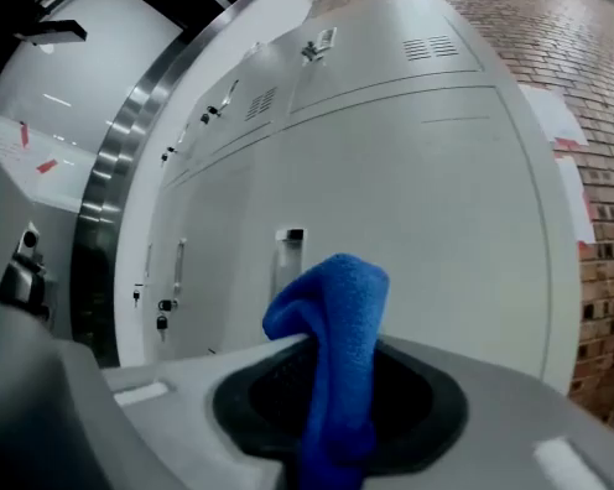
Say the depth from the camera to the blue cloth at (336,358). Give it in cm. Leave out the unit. 8.6
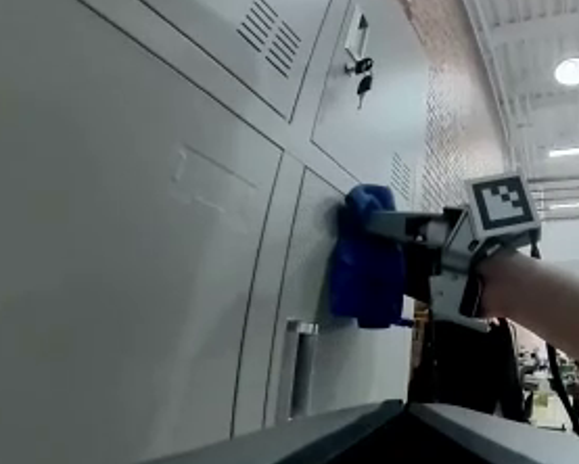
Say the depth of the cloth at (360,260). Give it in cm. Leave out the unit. 34.6
